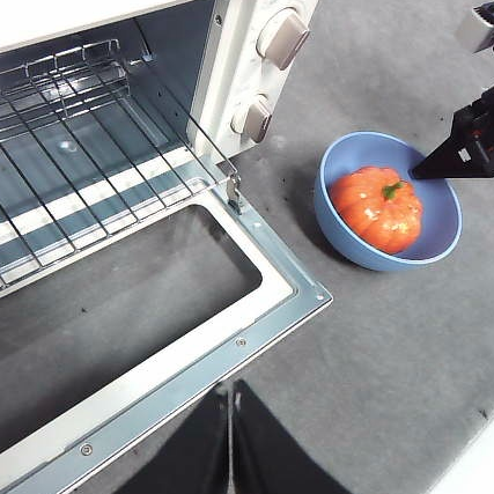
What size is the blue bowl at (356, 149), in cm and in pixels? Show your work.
True size ≈ 13.0 cm
Opposite edges: (315, 201), (457, 201)
Size in pixels = 457 - 315 = 142 px
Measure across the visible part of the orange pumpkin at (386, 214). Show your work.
True size ≈ 8.2 cm
Opposite edges: (354, 172), (410, 245)
Size in pixels = √((410 - 354)² + (245 - 172)²) = 92 px
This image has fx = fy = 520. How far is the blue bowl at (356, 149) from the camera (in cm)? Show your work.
Distance = focal length × true size / size in pixels = 520 × 13.0 / 142 = 47.6 cm
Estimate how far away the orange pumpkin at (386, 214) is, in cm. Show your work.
Distance = focal length × true size / size in pixels = 520 × 8.2 / 92 = 46.3 cm
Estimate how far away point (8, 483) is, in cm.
29.1
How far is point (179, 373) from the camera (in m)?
0.348
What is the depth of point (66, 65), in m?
0.475
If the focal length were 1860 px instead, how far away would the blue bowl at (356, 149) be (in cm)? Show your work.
Distance = focal length × true size / size in pixels = 1860 × 13.0 / 142 = 170.3 cm
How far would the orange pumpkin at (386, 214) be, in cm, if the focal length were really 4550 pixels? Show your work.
Distance = focal length × true size / size in pixels = 4550 × 8.2 / 92 = 405.5 cm
